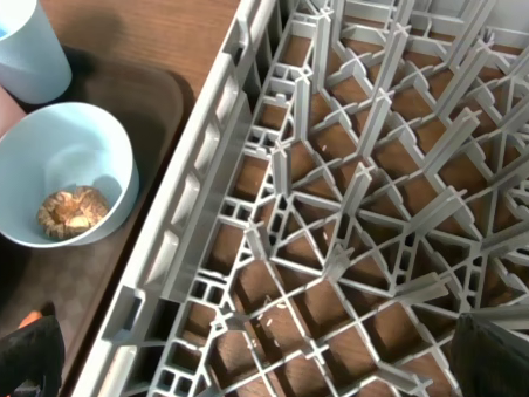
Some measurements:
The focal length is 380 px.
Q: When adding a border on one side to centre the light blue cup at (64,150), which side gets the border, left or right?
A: Left
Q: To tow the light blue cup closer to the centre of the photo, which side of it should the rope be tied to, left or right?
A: Right
